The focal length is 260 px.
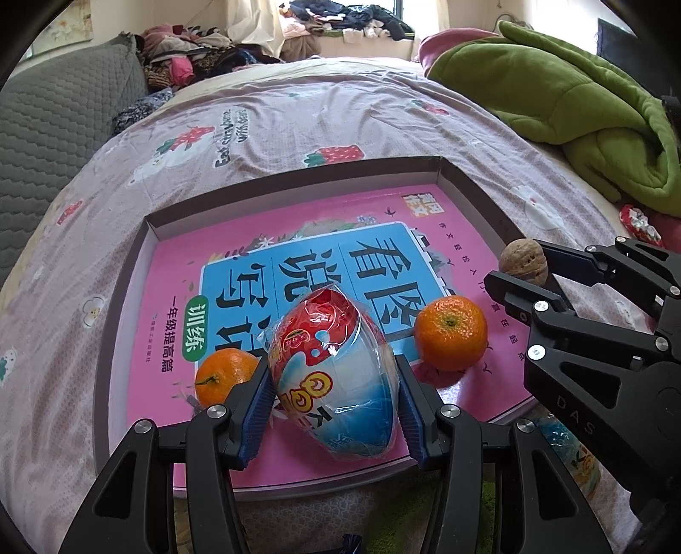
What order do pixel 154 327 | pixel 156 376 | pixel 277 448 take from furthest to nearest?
pixel 154 327 > pixel 156 376 > pixel 277 448

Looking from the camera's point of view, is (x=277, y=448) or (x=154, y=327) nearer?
(x=277, y=448)

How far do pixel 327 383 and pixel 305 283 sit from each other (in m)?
0.101

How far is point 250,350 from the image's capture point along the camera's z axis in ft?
0.484

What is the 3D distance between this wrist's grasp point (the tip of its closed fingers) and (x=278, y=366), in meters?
0.047

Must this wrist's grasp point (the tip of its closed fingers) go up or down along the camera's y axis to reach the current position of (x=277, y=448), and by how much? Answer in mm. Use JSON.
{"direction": "down", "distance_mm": 44}

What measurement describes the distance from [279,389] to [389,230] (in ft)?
0.500

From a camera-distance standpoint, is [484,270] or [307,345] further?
[484,270]

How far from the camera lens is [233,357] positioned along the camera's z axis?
11.6cm

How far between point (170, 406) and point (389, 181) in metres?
0.252

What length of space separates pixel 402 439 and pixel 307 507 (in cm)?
5.9

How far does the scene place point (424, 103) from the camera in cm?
37.6

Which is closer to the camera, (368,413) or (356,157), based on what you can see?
(368,413)

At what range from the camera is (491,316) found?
0.150 metres

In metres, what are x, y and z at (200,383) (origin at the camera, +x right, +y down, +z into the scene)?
(-0.065, 0.043, 0.108)

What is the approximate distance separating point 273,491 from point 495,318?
0.525 feet

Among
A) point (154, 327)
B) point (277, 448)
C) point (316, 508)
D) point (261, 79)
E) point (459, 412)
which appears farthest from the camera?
point (261, 79)

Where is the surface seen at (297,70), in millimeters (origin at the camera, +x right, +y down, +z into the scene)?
(-151, -857, 742)

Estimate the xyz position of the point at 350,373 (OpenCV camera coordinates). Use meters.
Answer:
(0.004, 0.026, 0.081)

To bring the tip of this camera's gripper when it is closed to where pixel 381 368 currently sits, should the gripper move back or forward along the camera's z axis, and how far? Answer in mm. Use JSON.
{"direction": "back", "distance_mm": 44}

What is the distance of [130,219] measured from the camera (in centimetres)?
23.1

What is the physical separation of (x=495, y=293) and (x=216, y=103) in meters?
0.684

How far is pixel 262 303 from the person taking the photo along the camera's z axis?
16.6 centimetres

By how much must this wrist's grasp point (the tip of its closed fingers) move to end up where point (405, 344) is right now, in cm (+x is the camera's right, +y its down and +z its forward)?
(4.0, -0.5, 1.5)

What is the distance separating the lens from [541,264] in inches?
4.43

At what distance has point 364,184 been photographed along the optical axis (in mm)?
226

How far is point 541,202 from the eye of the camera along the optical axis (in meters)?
0.229
